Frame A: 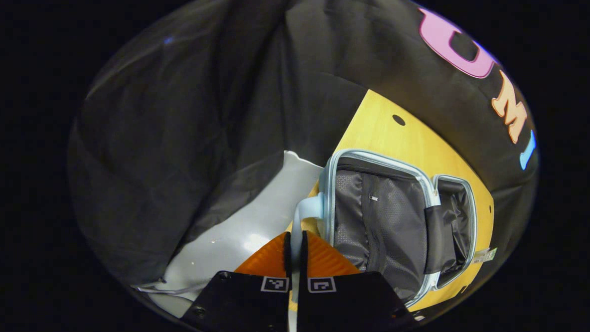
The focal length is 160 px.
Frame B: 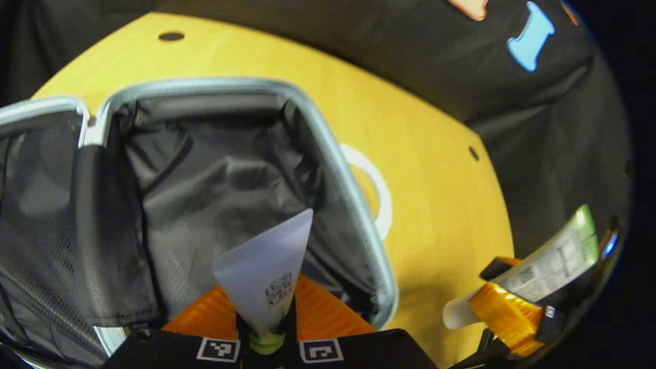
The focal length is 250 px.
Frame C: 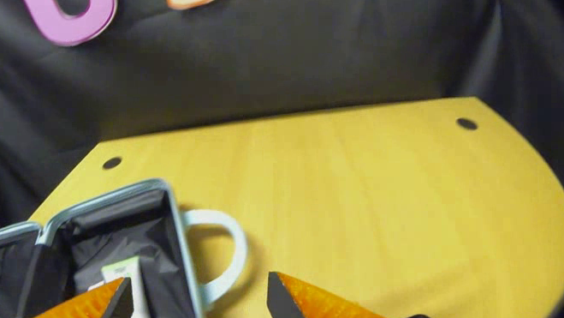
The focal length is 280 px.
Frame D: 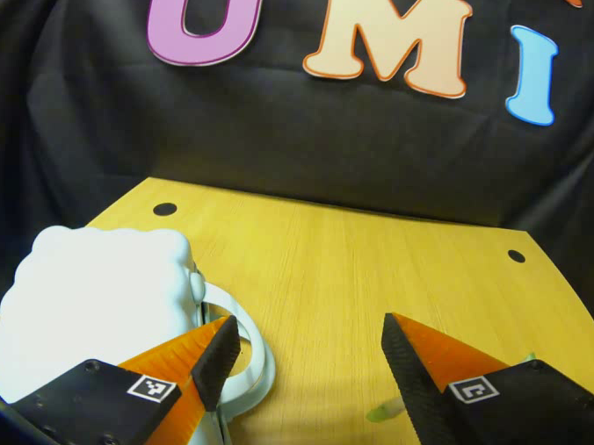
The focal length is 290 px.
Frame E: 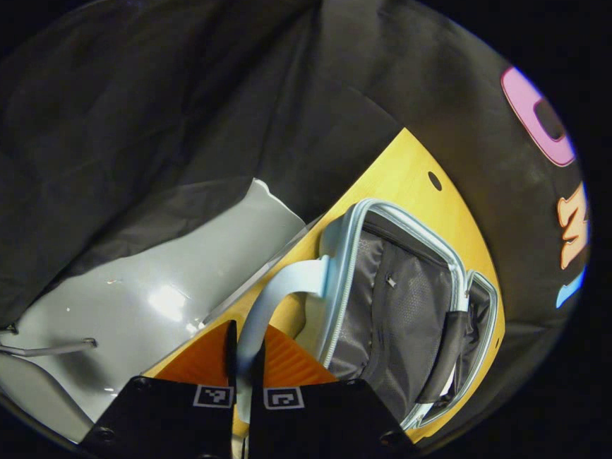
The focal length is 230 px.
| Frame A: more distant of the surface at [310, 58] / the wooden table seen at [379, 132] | The surface at [310, 58]. |
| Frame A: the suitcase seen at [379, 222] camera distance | 7.7 inches. |
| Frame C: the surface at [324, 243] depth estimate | 14.7 inches. |
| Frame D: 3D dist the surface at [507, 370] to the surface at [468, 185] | 24.5 inches. |
